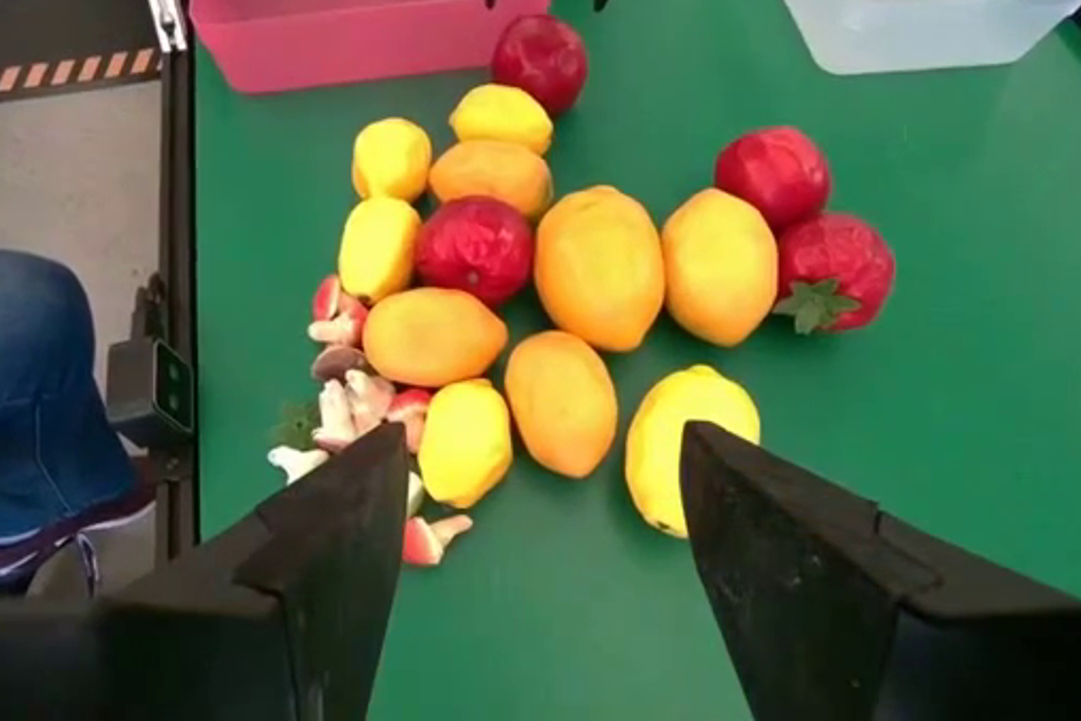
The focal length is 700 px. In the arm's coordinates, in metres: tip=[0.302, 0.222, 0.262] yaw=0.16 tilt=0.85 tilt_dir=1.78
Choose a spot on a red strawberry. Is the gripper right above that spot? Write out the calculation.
Red strawberry: pixel (835, 249)
Spot straight below the gripper: (535, 633)
Error right in the image ~ 0.178 m
Error up in the image ~ 0.199 m
Image right, in the arm's axes = (cos(yaw), sin(yaw)) = (cos(0.16), sin(0.16)) = (0.987, 0.159)
Image up, in the arm's axes = (-sin(yaw), cos(yaw)) = (-0.159, 0.987)
Move = error right * image right + error up * image up = 0.178 * (0.987, 0.159) + 0.199 * (-0.159, 0.987) = (0.144, 0.225) m
New position = tip + move = (0.302, 0.222) + (0.144, 0.225) = (0.446, 0.447) m
Distance to move = sqrt(0.144**2 + 0.225**2) = 0.267 m
Lined up (within 0.02 m)? 0.267 >= 0.02, so no
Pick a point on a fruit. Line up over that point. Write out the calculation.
Fruit: pixel (560, 390)
Spot straight below the gripper: (535, 633)
Error right in the image ~ 0.016 m
Error up in the image ~ 0.112 m
Image right, in the arm's axes = (cos(yaw), sin(yaw)) = (cos(0.16), sin(0.16)) = (0.987, 0.159)
Image up, in the arm's axes = (-sin(yaw), cos(yaw)) = (-0.159, 0.987)
Move = error right * image right + error up * image up = 0.016 * (0.987, 0.159) + 0.112 * (-0.159, 0.987) = (-0.002, 0.113) m
New position = tip + move = (0.302, 0.222) + (-0.002, 0.113) = (0.300, 0.335) m
Distance to move = sqrt((-0.002)**2 + 0.113**2) = 0.113 m
Lined up to begin with (within 0.02 m)? 0.113 >= 0.02, so no
